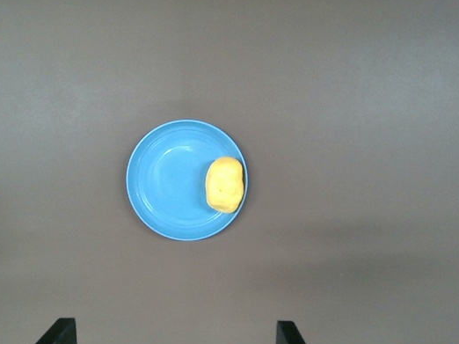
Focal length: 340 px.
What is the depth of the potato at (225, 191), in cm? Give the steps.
Physical size ≈ 8.8 cm
Edges: (225, 157), (225, 212)
Size in the image = 212 - 157 = 55 px
Depth = focal length · physical size / size in the image = 340 · 8.8 / 55 = 54.4 cm
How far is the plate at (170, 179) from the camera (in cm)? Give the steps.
Physical size ≈ 20.1 cm
Edges: (187, 120), (187, 240)
Size in the image = 240 - 120 = 120 px
Depth = focal length · physical size / size in the image = 340 · 20.1 / 120 = 57.0 cm
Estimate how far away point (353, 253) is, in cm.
59.9
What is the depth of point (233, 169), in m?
0.530
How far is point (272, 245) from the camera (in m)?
0.598
